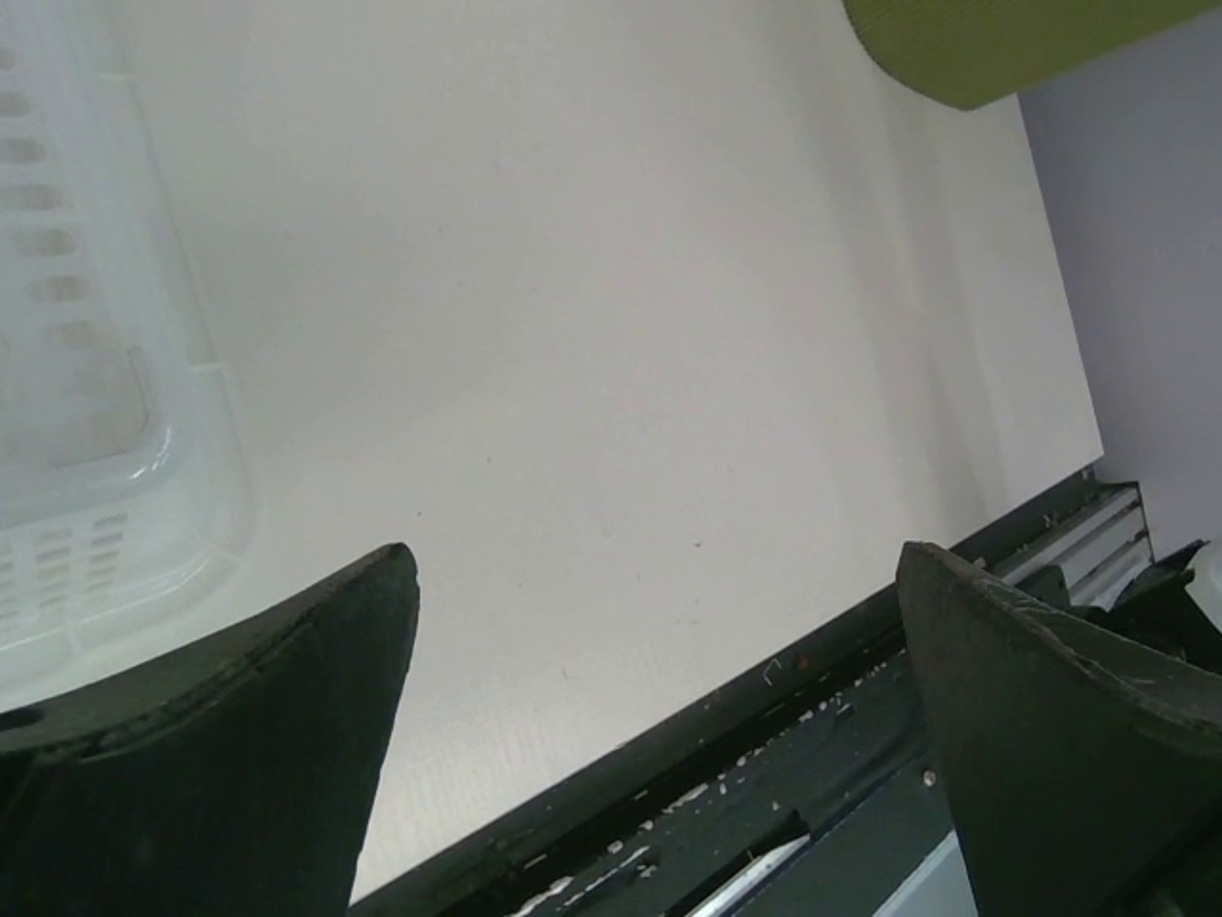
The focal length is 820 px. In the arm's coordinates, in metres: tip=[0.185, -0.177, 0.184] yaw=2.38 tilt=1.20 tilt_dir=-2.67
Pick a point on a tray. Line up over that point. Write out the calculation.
Tray: pixel (25, 383)
Where the gripper would land: (319, 589)
Offset right in the picture ~ -0.092 m
Offset up in the picture ~ 0.034 m
Picture right, in the arm's axes = (cos(yaw), sin(yaw)) = (cos(2.38), sin(2.38)) = (-0.724, 0.690)
Picture up, in the arm's axes = (-sin(yaw), cos(yaw)) = (-0.690, -0.724)
Move = offset right * picture right + offset up * picture up = -0.092 * (-0.724, 0.690) + 0.034 * (-0.690, -0.724) = (0.043, -0.088) m
Goal = tip + move = (0.185, -0.177) + (0.043, -0.088) = (0.228, -0.265) m
Distance to move = sqrt(0.043**2 + (-0.088)**2) = 0.098 m
Lined up to begin with (within 0.02 m)? 0.098 >= 0.02, so no
